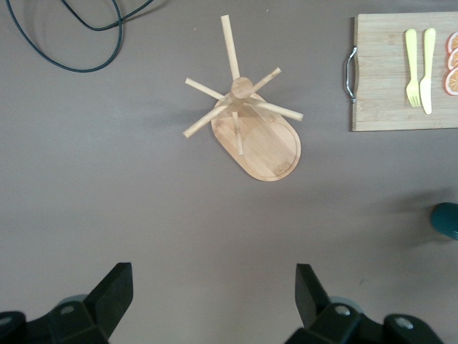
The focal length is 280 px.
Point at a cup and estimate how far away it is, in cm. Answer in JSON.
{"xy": [447, 218], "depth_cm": 60.6}
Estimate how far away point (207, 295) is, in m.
0.65
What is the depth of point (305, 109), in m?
0.60
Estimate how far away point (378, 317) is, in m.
0.68
